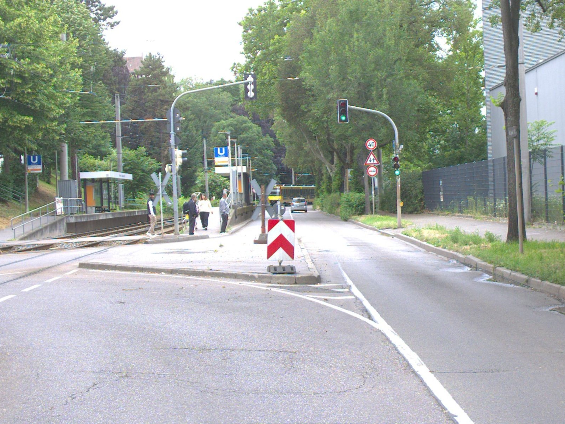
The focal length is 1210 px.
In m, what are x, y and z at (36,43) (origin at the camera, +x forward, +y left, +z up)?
(59.55, 12.10, 8.24)

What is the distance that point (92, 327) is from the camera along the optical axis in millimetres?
14075

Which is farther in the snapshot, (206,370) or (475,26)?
(475,26)

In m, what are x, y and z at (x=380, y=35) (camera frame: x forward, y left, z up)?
(67.36, -5.47, 9.78)

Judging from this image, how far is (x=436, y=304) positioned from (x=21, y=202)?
54384 millimetres

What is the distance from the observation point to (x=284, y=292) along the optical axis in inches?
759

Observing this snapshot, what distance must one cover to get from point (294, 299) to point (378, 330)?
415 cm

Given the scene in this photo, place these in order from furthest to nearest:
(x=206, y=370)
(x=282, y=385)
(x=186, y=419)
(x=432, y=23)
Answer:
(x=432, y=23) > (x=206, y=370) > (x=282, y=385) > (x=186, y=419)

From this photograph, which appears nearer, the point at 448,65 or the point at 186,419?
the point at 186,419

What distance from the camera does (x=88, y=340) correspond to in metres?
12.8

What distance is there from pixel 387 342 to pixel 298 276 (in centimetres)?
846

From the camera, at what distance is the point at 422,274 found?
24.0 m

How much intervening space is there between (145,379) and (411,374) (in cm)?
229

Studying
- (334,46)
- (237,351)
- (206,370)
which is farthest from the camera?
(334,46)

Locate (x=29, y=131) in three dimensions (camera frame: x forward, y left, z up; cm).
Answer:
(6186, 1292, 405)

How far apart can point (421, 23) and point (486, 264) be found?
162 feet

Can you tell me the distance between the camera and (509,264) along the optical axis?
2429cm

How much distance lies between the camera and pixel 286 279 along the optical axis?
21.6 metres

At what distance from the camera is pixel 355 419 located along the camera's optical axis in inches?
328

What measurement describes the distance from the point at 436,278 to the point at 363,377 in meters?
13.2

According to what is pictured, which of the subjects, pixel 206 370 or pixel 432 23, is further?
pixel 432 23

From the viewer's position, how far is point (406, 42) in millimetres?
68717

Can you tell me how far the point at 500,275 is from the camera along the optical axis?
24.7 metres
